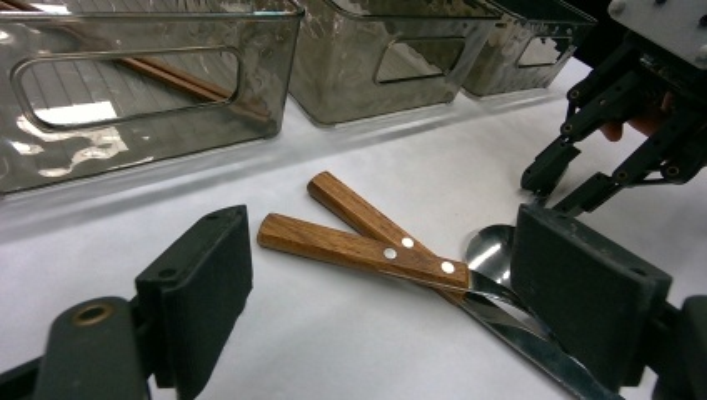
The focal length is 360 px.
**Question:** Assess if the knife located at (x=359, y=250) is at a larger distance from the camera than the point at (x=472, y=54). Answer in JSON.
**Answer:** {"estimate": false}

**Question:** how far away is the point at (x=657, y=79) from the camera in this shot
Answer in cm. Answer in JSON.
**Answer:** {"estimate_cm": 20.2}

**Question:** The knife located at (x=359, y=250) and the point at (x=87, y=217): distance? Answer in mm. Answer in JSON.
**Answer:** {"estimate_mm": 119}

